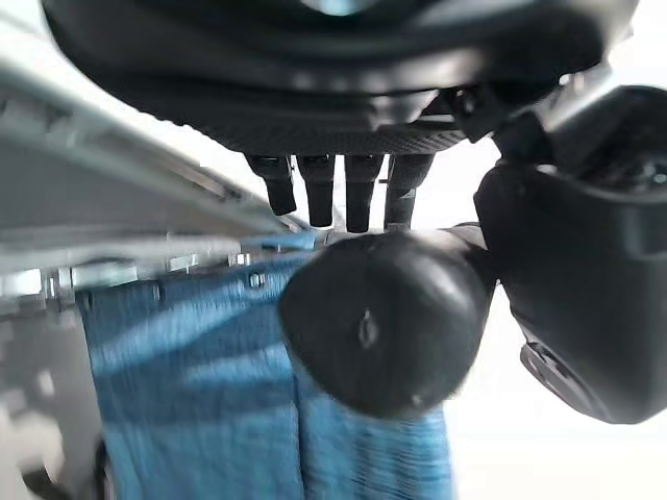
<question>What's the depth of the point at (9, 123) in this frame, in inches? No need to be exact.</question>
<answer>5 in</answer>
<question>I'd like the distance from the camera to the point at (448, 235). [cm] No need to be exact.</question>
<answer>8 cm</answer>
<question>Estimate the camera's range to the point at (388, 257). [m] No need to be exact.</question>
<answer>0.07 m</answer>
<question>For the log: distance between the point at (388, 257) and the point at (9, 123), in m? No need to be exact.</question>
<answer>0.17 m</answer>
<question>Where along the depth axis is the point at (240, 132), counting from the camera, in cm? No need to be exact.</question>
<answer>7 cm</answer>
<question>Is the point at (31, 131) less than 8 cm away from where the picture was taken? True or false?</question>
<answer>False</answer>
